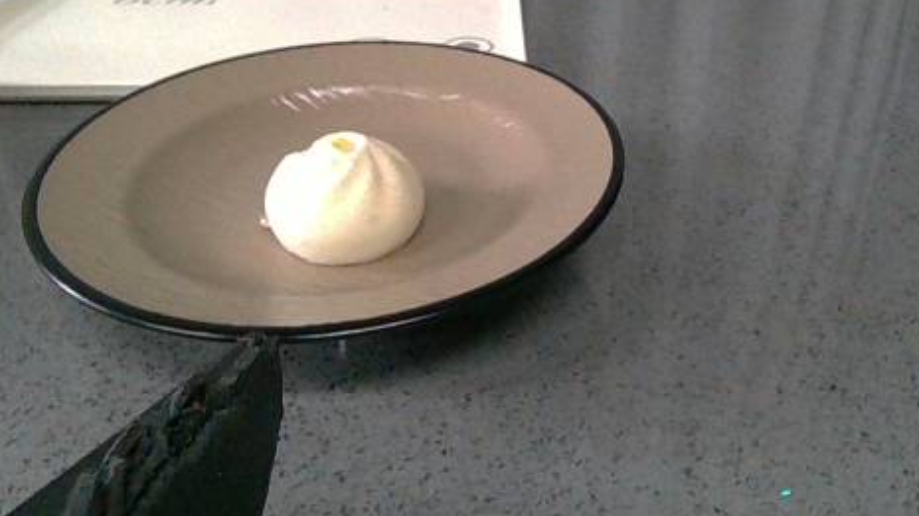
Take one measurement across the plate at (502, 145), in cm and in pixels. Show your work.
Real size ≈ 21.0 cm
Edge pixels: (22, 218), (622, 163)
Size in pixels = sqrt((622 - 22)^2 + (218 - 163)^2) = 603 px
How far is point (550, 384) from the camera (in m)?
0.268
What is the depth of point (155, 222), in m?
0.295
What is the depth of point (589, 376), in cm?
27.1
